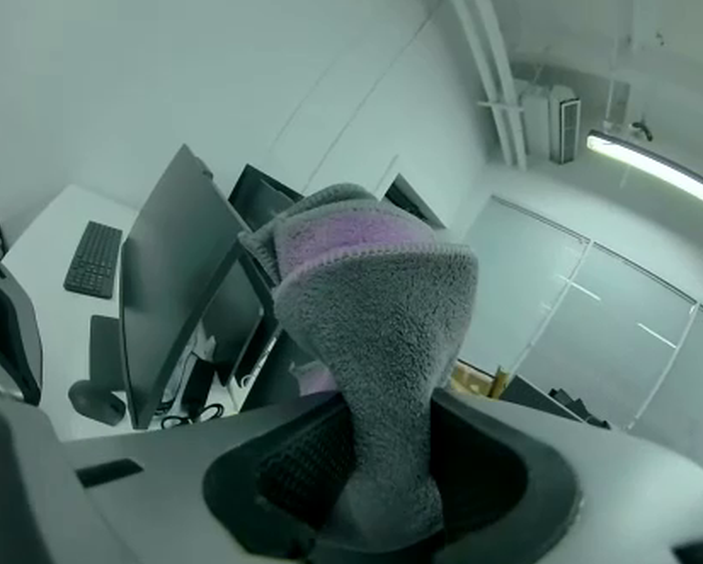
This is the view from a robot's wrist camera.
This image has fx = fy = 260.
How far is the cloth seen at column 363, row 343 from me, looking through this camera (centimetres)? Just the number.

9

